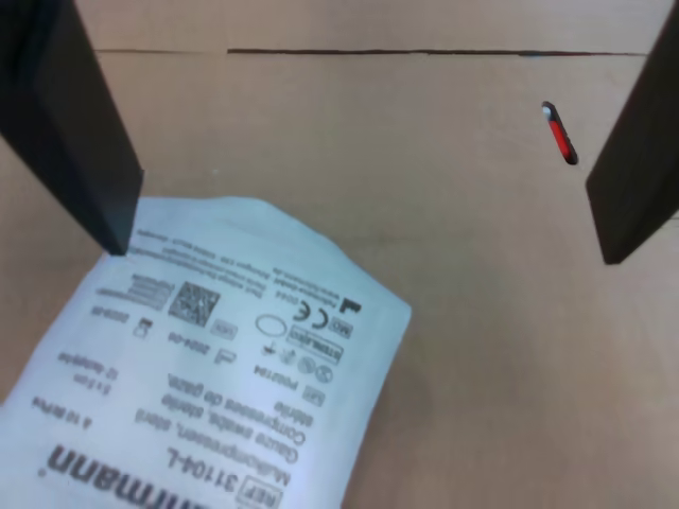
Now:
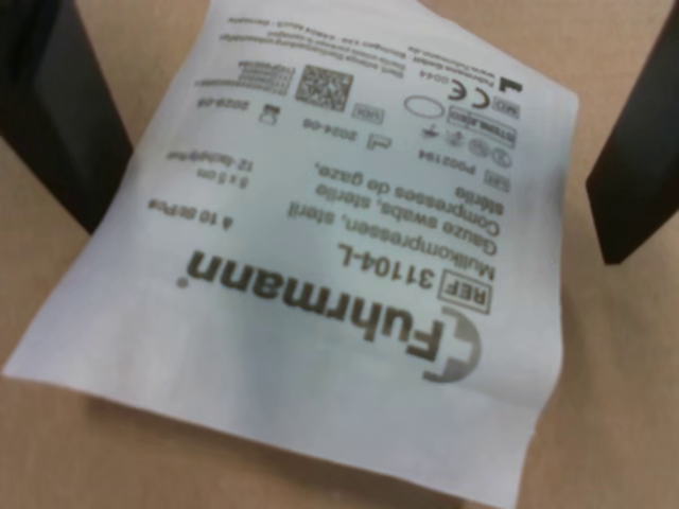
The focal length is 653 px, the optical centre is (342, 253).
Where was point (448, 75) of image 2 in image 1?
[299, 296]
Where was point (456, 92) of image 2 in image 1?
[301, 313]
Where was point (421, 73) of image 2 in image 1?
[277, 294]
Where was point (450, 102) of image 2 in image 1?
[293, 322]
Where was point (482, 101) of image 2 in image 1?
[321, 321]
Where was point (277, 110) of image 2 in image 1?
[150, 324]
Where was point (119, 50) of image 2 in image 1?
[49, 224]
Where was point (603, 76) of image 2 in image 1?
[468, 246]
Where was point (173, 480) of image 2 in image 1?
out of view
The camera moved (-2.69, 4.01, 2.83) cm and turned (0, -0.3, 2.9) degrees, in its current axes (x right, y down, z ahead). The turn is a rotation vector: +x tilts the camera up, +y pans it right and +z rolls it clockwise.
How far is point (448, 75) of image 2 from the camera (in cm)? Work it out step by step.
In image 1: (299, 296)
Lens distortion: small
Without the rotation = (299, 296) rotated by (0, 0.3, -2.9) degrees = (305, 298)
Parallax in y = 298 - 75 = 223 px
Pixels from centre = 298 - 253 = 45 px
Depth = (focal length · move down - pixels from centre · move ahead) / parallax = (653 · 4.01 - 45 · 2.83) / 223 = (2618.53 - 127.35) / 223 = 2491.18 / 223 = 11.2 cm
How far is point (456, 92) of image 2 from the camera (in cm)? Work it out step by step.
In image 1: (301, 313)
Lens distortion: small
Without the rotation = (301, 313) rotated by (0, 0.3, -2.9) degrees = (308, 315)
Parallax in y = 315 - 92 = 223 px
Pixels from centre = 315 - 253 = 62 px
Depth = (focal length · move down - pixels from centre · move ahead) / parallax = (653 · 4.01 - 62 · 2.83) / 223 = (2618.53 - 175.46) / 223 = 2443.07 / 223 = 11.0 cm
